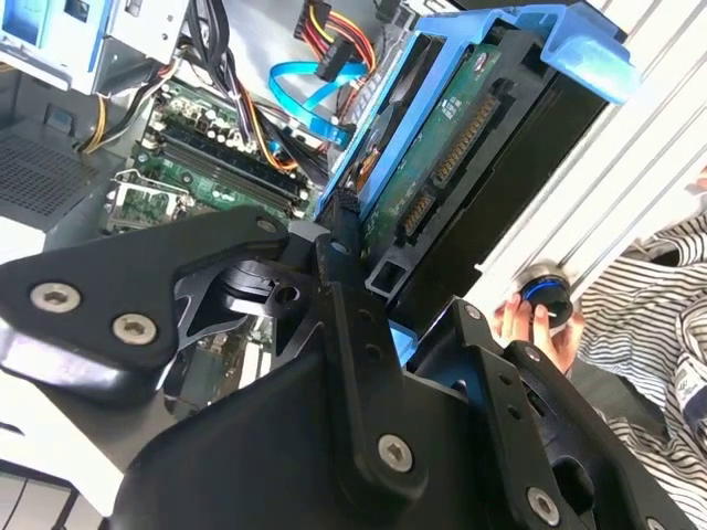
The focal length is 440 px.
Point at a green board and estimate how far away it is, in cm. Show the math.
Location: (460, 94)
Edge pixels: (365, 253), (489, 46)
Span in the image = √((489 - 365)² + (253 - 46)²) = 241 px
Physical span ≈ 6.7 cm
Depth = focal length × physical span / span in the image = 440 × 6.7 / 241 = 12.2 cm
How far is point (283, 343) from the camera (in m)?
0.106
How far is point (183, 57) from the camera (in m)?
0.375
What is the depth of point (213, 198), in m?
0.439
